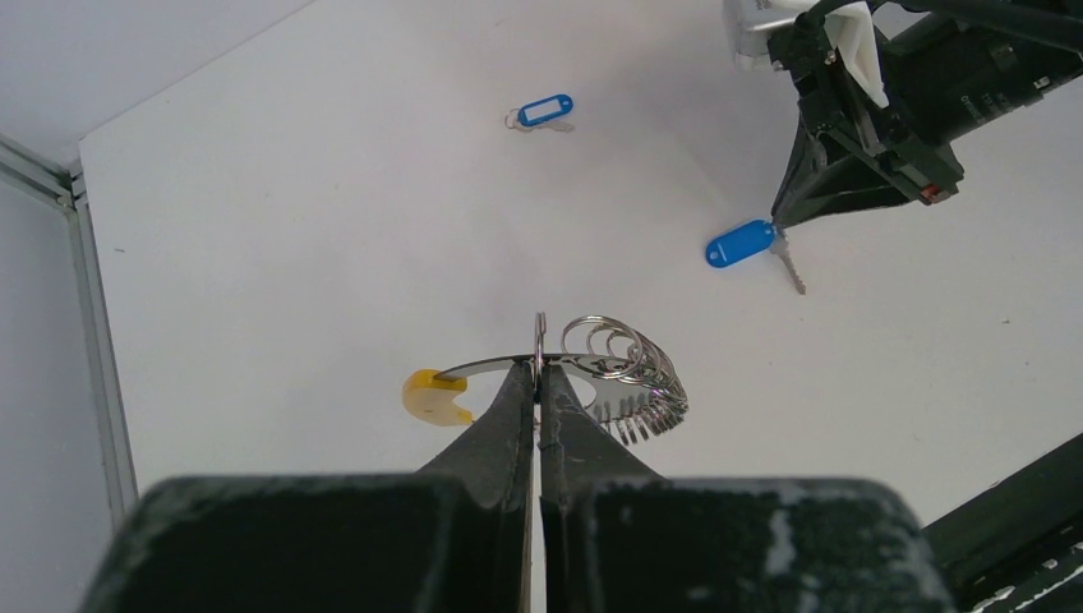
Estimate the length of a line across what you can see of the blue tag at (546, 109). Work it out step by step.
Real size ≈ 4.8 cm
Edge pixels: (517, 119), (571, 101)
Apparent size = √((571 − 517)² + (119 − 101)²) = 57 px
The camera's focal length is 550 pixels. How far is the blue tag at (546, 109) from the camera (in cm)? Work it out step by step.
Distance = focal length × real size ÷ apparent size = 550 × 4.8 ÷ 57 = 46.3 cm
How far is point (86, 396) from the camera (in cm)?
49.9
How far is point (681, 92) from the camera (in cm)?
45.2
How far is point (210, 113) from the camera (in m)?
0.562
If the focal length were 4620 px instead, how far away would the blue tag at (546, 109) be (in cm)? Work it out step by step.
Distance = focal length × real size ÷ apparent size = 4620 × 4.8 ÷ 57 = 389.1 cm
